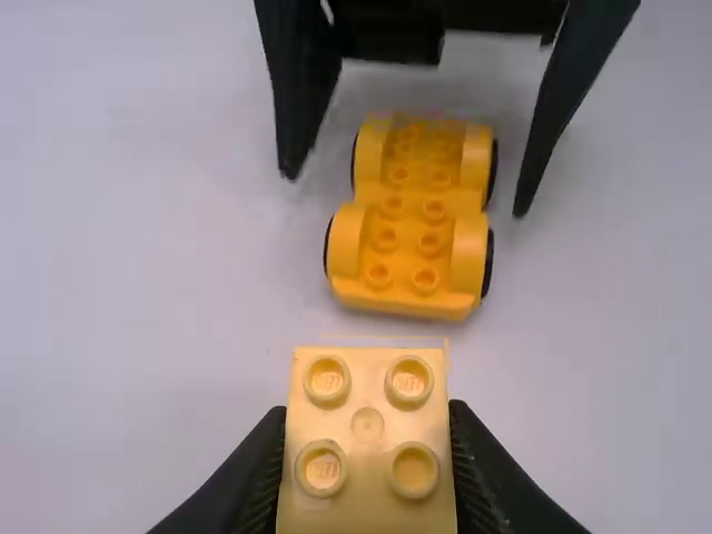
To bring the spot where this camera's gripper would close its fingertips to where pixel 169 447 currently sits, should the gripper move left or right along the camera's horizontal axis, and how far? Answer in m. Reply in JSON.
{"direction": "left", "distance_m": 0.069}

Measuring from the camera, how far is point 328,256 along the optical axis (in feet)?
0.513

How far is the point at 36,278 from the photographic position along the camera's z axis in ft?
0.644

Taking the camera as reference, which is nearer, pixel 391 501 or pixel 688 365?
pixel 391 501

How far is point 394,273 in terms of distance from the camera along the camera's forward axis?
156 millimetres

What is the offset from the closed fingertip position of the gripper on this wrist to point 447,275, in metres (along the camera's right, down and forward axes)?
(0.028, -0.033, 0.058)

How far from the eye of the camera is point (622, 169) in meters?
0.202

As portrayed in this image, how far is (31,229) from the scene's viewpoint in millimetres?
213

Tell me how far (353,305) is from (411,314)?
0.022 metres

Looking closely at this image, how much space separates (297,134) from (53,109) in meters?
0.191

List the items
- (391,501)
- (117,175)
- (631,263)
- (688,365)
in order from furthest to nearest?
(117,175) → (631,263) → (688,365) → (391,501)

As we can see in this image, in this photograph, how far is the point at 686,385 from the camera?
14.8 cm

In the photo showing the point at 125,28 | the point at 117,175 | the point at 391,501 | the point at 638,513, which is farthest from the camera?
the point at 125,28

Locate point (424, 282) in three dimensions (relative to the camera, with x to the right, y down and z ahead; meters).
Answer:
(0.021, 0.004, 0.154)

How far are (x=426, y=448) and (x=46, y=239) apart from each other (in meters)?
0.216

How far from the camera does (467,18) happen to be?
0.188 meters

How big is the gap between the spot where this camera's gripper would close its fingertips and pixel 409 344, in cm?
7.1

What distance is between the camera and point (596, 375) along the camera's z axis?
0.152 metres

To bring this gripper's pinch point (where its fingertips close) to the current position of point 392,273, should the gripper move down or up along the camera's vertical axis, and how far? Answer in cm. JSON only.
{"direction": "up", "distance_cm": 3.4}

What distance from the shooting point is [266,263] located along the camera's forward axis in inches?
7.48

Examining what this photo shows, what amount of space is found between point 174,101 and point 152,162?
52 mm

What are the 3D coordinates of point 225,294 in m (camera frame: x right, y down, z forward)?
(-0.059, 0.010, 0.183)

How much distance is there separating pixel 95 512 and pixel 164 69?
0.254 m

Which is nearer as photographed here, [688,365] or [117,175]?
[688,365]

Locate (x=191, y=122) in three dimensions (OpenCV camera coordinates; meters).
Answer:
(-0.099, -0.085, 0.246)

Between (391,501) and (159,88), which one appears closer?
(391,501)

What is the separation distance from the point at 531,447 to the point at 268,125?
201 millimetres
